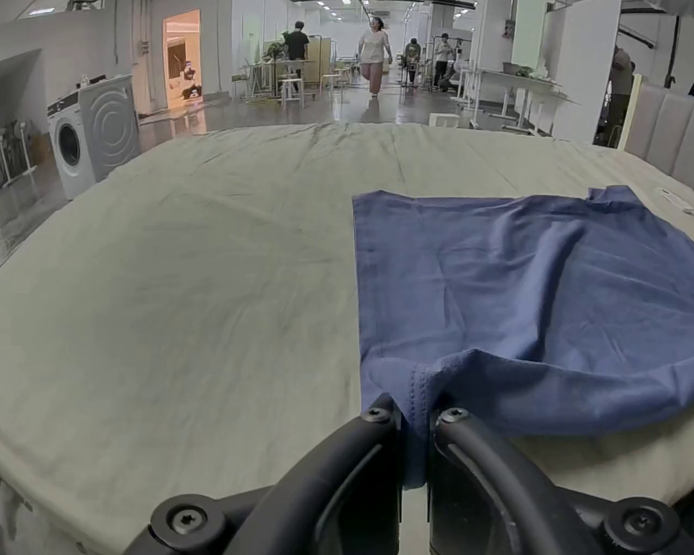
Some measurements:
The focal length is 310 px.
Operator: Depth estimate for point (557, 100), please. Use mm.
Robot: 2595 mm.
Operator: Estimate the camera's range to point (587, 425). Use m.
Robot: 0.136 m.
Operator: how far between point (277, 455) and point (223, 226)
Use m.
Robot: 0.340 m.
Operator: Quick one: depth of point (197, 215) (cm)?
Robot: 47.4 cm.
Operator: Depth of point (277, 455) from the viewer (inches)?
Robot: 7.6 in.
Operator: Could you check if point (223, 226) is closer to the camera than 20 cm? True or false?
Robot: False.
